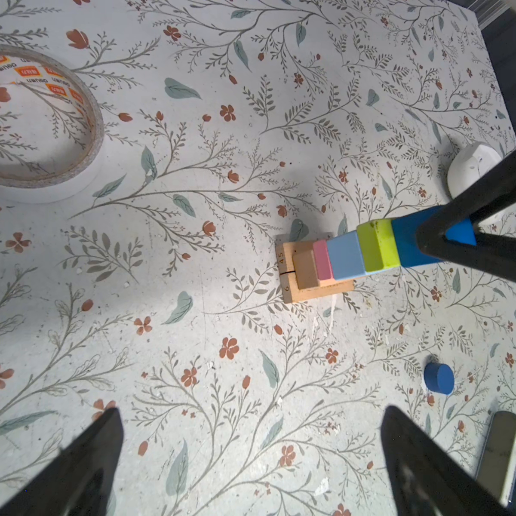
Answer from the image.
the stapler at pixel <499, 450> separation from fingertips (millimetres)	401
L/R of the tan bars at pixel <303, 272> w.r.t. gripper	right
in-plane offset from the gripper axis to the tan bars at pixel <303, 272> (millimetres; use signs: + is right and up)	(47, -33)
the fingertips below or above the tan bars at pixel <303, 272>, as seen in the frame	below
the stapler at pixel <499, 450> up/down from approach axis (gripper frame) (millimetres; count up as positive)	-244
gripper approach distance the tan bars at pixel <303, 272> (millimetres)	155
